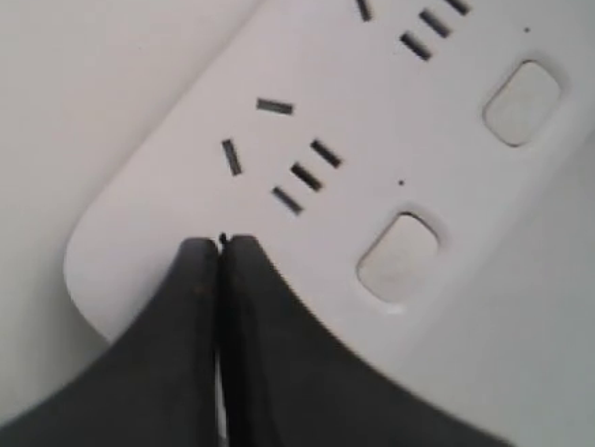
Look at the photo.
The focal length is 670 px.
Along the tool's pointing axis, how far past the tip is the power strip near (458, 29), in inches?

1.4 in

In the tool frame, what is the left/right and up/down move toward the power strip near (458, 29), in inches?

1.9 in to the right; 1.7 in up

